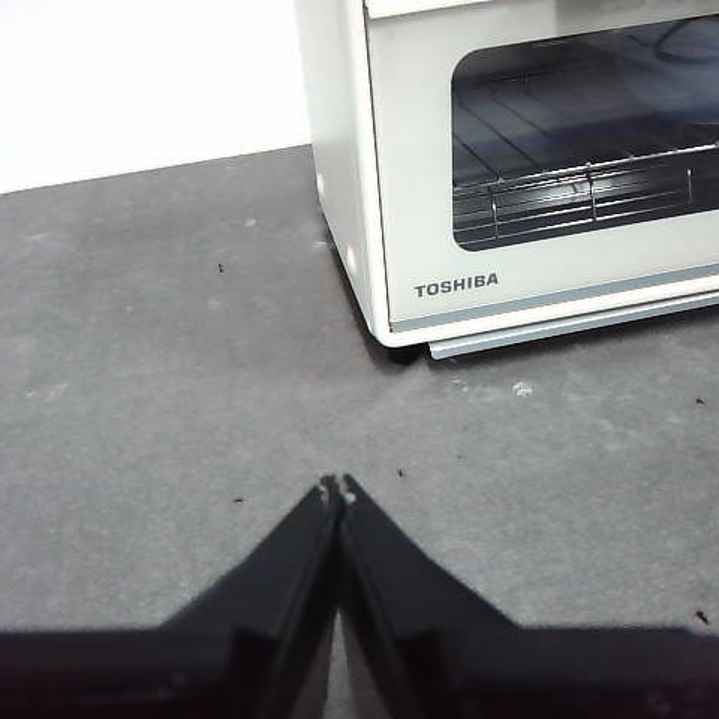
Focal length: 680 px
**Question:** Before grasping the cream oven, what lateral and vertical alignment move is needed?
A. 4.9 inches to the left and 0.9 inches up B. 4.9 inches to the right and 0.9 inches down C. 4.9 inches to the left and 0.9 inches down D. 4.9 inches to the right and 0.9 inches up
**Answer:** D.

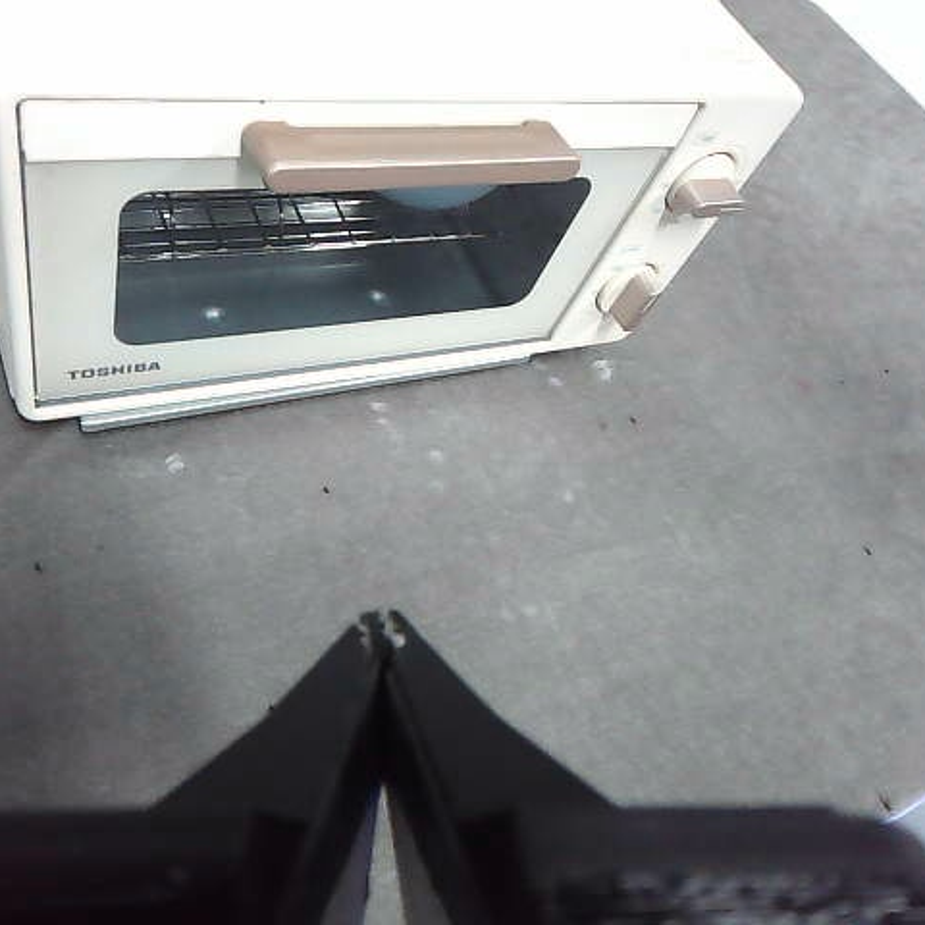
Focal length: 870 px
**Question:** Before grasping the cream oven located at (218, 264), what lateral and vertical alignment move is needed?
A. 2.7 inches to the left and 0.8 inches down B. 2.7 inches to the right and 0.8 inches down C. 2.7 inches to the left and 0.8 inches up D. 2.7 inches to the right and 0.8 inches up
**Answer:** C.

